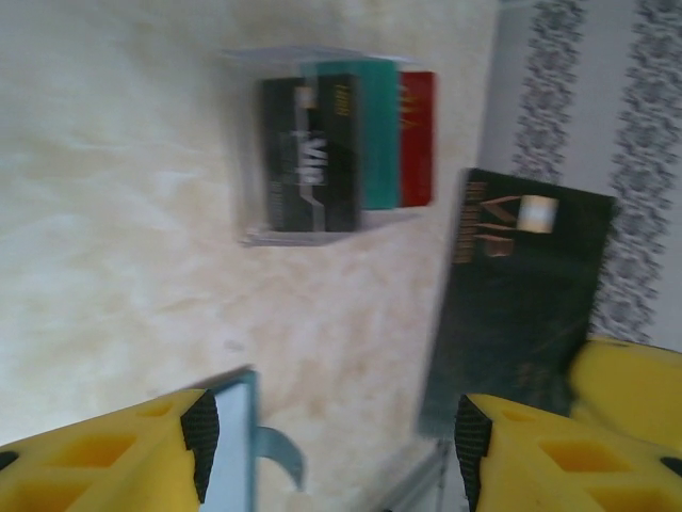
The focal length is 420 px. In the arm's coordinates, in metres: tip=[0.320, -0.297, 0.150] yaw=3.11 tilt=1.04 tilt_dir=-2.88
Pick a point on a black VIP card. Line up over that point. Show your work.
Black VIP card: at (309, 117)
Going straight down, the gripper lands at: (45, 308)
Error right in the picture ≈ 0.125 m
Error up in the picture ≈ 0.082 m
Picture right, in the arm's axes = (cos(yaw), sin(yaw)) = (cos(3.11), sin(3.11)) = (-1.000, 0.032)
Picture up, in the arm's axes = (-sin(yaw), cos(yaw)) = (-0.032, -1.000)
Move = error right × picture right + error up × picture up = 0.125 × (-1.000, 0.032) + 0.082 × (-0.032, -1.000) = (-0.128, -0.078) m
Goal = tip + move = (0.320, -0.297) + (-0.128, -0.078) = (0.192, -0.375) m
Length of the move = √((-0.128)² + (-0.078)²) = 0.150 m
Already lined up (within 0.02 m)? 0.150 ≥ 0.02, so no
